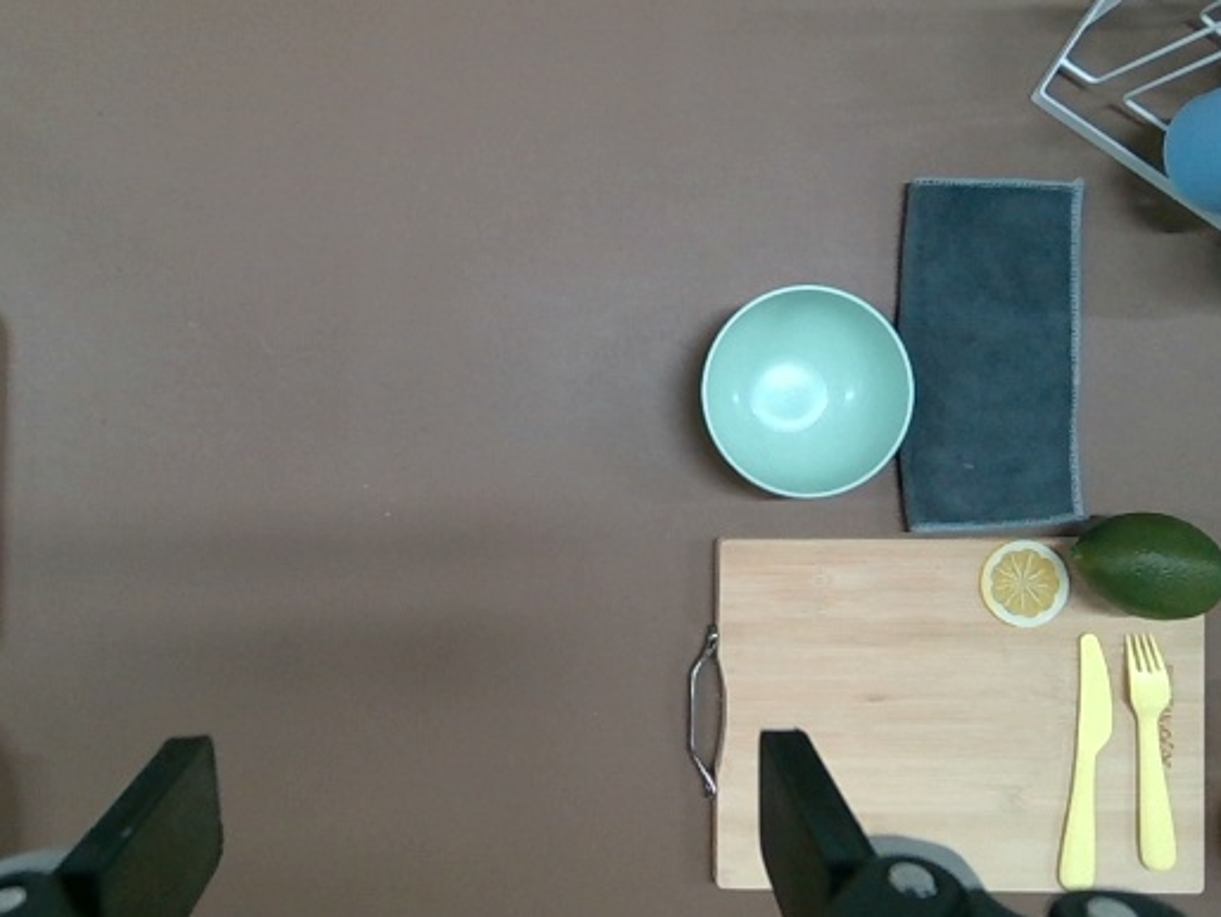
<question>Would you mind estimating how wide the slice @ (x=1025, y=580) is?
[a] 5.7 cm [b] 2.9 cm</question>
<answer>a</answer>
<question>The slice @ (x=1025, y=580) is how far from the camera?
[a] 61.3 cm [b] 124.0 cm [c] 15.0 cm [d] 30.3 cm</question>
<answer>a</answer>
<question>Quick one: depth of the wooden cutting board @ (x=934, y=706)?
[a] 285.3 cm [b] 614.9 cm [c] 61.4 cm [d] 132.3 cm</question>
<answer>c</answer>
